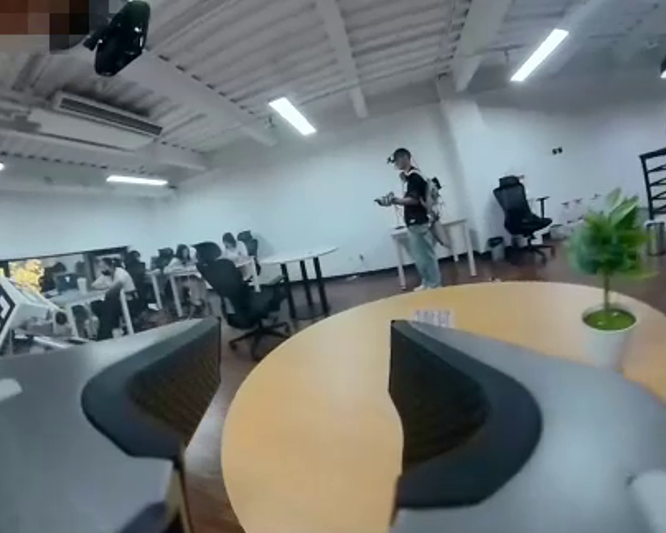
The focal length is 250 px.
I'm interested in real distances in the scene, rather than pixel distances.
| Euclidean distance the spot at pixel (x=333, y=174) to the spot at pixel (x=361, y=360) | 12.7 feet |
| Euclidean distance the spot at pixel (x=356, y=38) to the spot at pixel (x=340, y=289) | 11.0 feet |
| measured distance the spot at pixel (x=206, y=309) to the spot at pixel (x=155, y=147) | 9.7 feet |
| the spot at pixel (x=356, y=38)/the spot at pixel (x=340, y=289) farther from lens | the spot at pixel (x=340, y=289) |
| the spot at pixel (x=206, y=309) camera depth | 13.1 feet |
| distance from camera to the spot at pixel (x=333, y=174) | 13.3 feet |
| range offset the spot at pixel (x=155, y=147) behind the spot at pixel (x=361, y=360) | 8.5 feet |
